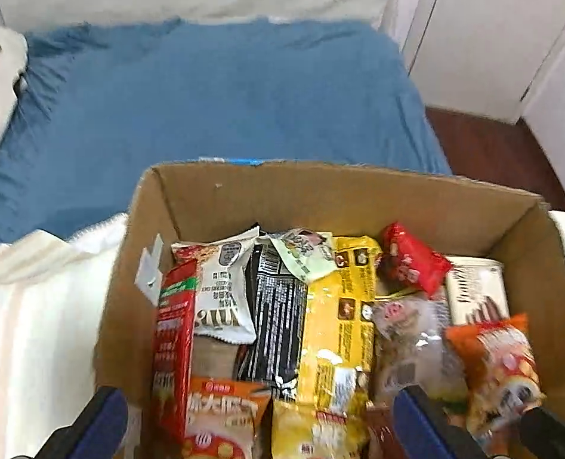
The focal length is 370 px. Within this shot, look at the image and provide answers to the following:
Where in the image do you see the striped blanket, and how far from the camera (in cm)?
(5,333), 26.2 cm

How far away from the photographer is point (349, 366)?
0.258 meters

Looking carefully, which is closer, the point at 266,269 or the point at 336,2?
the point at 266,269

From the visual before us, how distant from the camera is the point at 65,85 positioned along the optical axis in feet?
3.441

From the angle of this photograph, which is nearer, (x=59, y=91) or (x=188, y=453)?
(x=188, y=453)

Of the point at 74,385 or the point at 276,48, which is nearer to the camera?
the point at 74,385

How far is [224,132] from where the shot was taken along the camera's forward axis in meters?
1.055

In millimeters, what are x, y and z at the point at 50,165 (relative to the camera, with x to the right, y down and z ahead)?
(-628, -200, 854)

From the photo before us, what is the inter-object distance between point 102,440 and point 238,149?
99.0cm

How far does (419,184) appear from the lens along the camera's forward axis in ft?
0.883

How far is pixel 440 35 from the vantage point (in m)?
1.385

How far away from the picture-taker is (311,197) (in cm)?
28.8

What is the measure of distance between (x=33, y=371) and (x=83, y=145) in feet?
2.757

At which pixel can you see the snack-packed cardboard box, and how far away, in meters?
(351,185), 0.276 meters

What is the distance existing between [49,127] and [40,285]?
88.8 cm

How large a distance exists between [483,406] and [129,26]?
1.662 meters

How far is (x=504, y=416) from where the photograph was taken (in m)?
0.210

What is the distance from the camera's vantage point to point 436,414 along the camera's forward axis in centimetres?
8.5

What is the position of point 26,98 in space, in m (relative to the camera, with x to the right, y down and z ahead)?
(-0.838, -0.482, 0.959)
